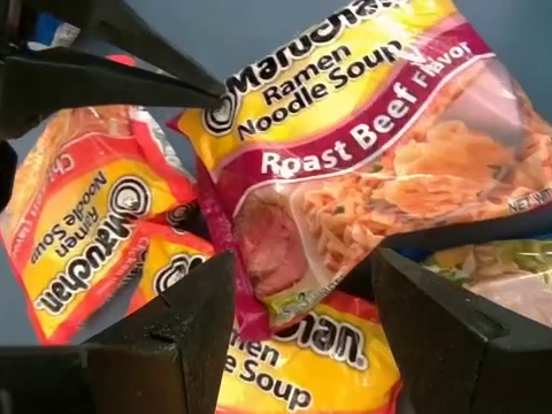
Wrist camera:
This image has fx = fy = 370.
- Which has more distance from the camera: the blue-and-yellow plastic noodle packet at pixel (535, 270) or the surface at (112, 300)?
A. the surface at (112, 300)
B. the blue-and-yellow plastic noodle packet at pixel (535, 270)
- A.
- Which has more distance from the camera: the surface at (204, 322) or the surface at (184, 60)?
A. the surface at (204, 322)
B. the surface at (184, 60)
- B.
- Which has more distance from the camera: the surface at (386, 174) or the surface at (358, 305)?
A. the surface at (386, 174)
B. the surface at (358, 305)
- B.
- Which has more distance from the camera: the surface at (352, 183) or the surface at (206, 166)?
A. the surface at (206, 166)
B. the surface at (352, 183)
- A.
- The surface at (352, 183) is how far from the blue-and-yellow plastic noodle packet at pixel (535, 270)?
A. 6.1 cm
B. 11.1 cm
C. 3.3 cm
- A.
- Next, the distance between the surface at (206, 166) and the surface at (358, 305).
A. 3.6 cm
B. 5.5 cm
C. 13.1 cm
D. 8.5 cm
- D.
